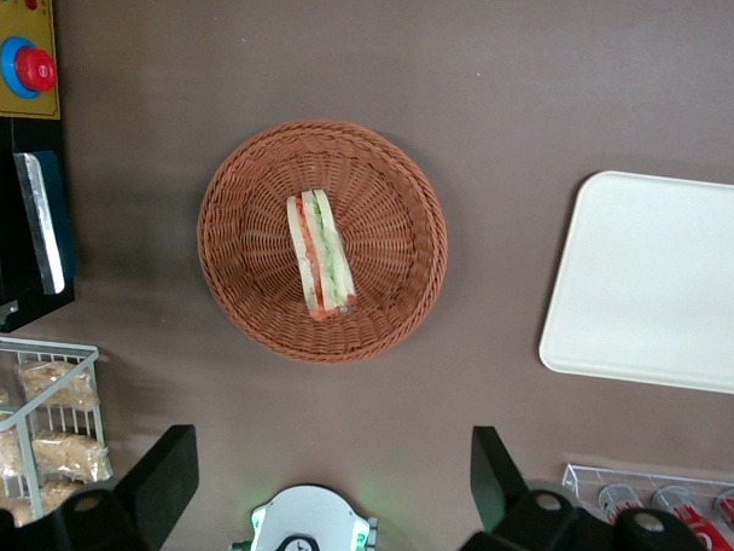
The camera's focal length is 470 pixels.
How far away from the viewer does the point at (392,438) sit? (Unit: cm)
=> 68.6 cm.
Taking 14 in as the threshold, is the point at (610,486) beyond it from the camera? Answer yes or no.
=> Yes.
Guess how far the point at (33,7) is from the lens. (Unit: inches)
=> 19.6 in.
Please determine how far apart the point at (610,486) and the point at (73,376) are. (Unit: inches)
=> 30.5 in.
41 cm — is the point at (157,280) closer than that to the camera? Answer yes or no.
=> No.
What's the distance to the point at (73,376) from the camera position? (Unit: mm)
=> 628 mm.
